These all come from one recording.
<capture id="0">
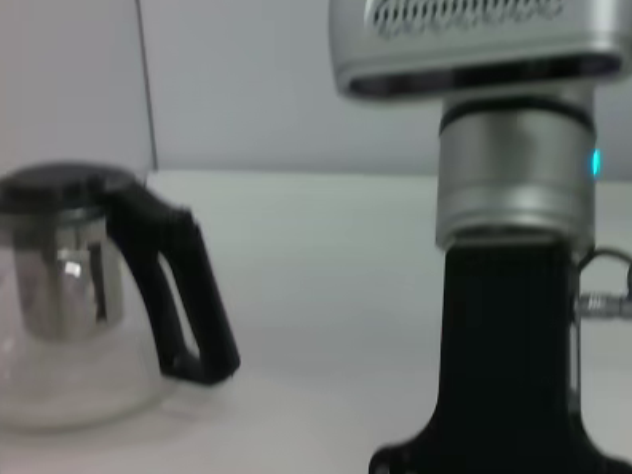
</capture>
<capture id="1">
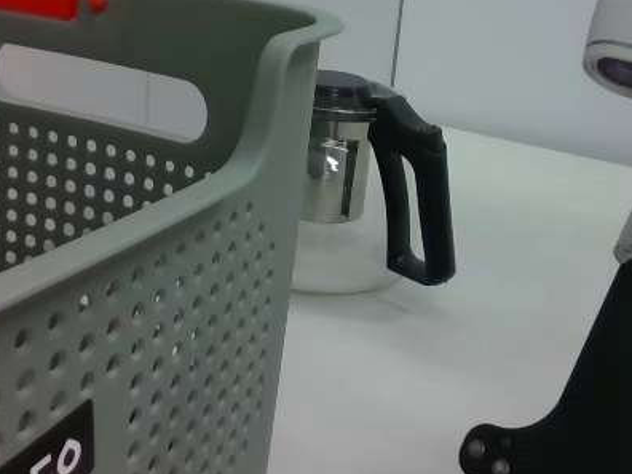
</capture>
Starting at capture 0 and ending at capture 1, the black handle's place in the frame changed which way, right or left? Right.
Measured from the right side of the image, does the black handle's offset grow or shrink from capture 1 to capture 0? Grow.
